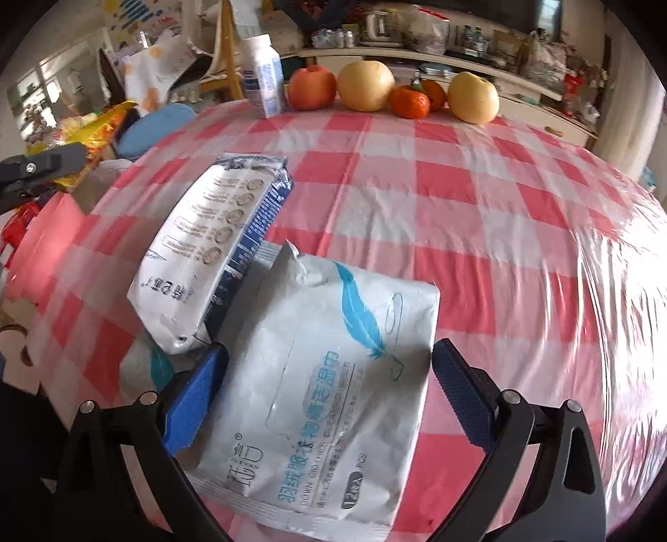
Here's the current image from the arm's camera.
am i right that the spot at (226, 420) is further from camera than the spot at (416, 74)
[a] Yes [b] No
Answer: [b] No
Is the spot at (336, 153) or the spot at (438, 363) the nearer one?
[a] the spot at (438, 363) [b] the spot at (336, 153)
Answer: [a] the spot at (438, 363)
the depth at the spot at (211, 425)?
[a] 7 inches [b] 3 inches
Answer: [b] 3 inches
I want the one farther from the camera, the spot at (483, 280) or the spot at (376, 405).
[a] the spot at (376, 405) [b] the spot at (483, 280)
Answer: [b] the spot at (483, 280)
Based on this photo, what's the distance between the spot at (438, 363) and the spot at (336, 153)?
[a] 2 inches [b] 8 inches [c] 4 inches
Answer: [b] 8 inches
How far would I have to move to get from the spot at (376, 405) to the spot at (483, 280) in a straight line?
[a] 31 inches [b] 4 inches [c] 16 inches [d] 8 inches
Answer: [b] 4 inches
